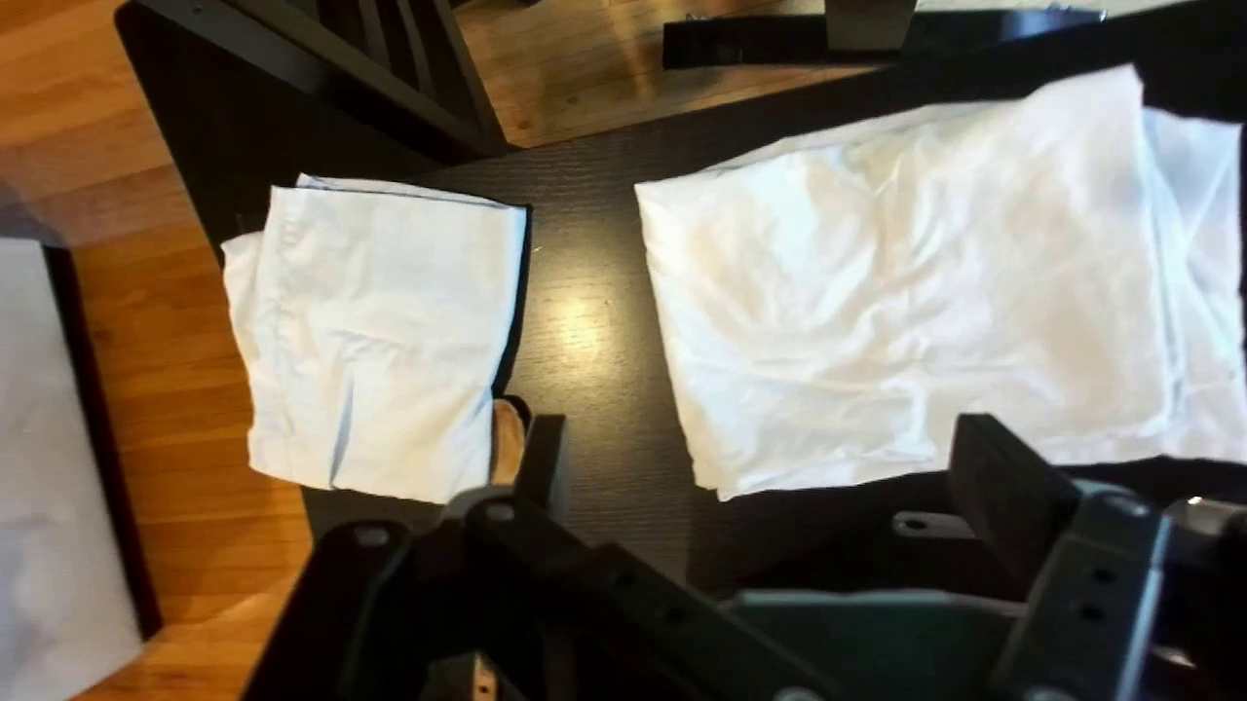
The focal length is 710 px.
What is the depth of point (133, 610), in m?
1.676
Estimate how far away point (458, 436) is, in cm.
61.1
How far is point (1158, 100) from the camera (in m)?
0.453
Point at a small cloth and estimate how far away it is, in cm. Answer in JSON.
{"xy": [380, 341], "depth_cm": 61.5}
